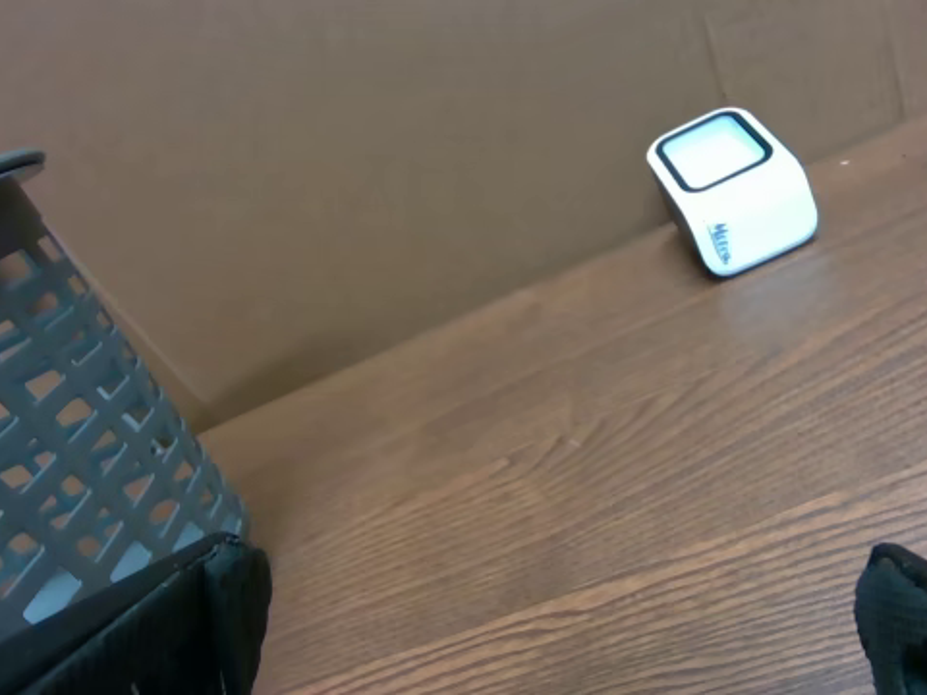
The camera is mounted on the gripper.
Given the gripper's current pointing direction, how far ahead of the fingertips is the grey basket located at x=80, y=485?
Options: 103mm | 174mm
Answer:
174mm
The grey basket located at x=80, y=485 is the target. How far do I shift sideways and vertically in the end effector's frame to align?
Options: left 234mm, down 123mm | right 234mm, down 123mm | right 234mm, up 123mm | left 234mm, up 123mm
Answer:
left 234mm, down 123mm
